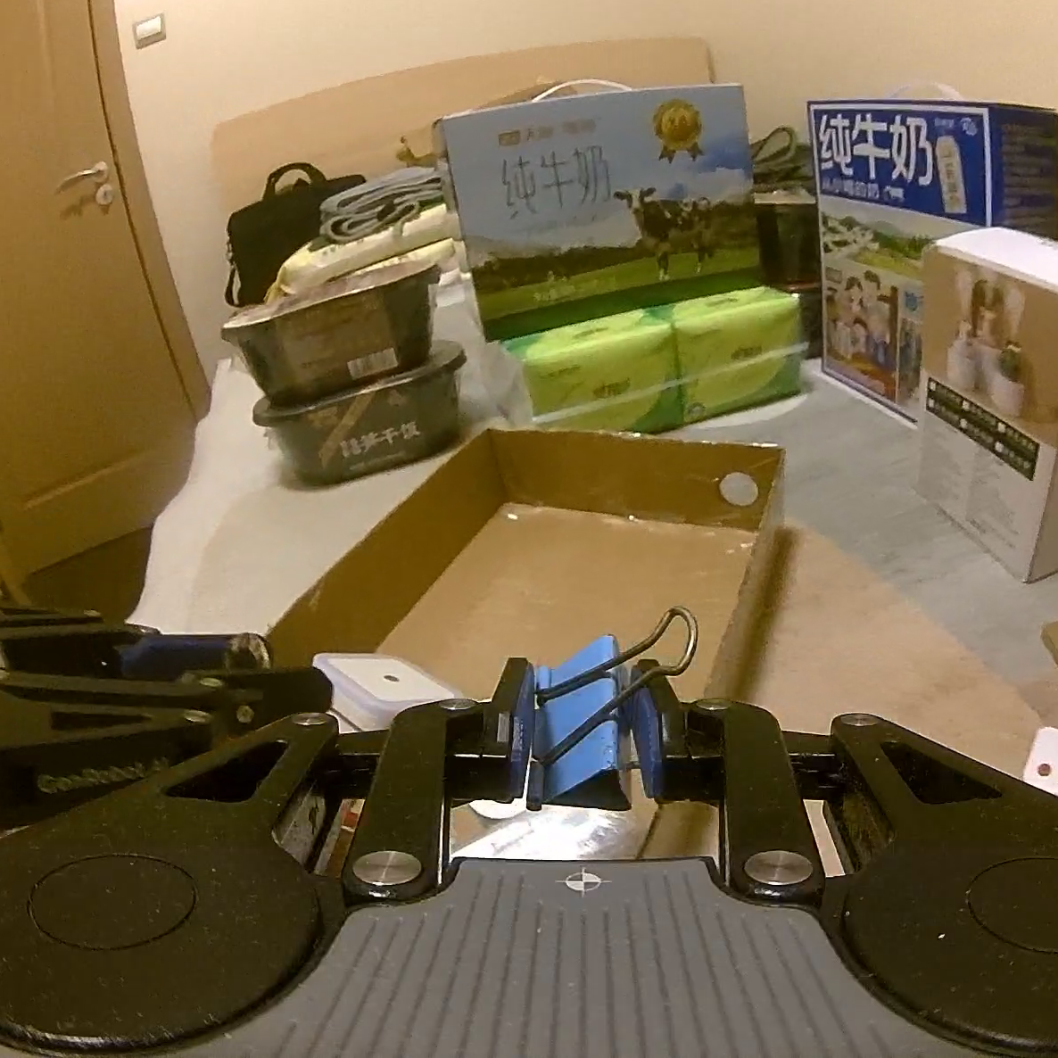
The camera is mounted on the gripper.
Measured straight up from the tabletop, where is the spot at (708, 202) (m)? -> roughly 0.184 m
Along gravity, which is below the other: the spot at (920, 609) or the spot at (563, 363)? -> the spot at (920, 609)
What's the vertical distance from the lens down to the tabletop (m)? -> roughly 0.260 m
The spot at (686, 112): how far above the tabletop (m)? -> roughly 0.269 m
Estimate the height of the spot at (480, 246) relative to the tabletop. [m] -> roughly 0.179 m
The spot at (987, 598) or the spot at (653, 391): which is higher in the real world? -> the spot at (653, 391)
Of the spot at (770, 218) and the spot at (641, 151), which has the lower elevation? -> the spot at (770, 218)
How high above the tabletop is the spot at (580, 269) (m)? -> roughly 0.141 m
